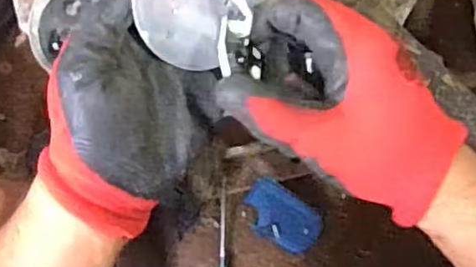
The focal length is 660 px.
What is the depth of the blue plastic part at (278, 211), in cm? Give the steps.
Edges: (248, 191), (315, 244)
Physical size ≈ 11.3 cm
Size in the image = √((315 − 248)² + (244 − 191)²) = 85 px
Distance from the camera = focal length × physical size / size in the image = 660 × 11.3 / 85 = 87.7 cm
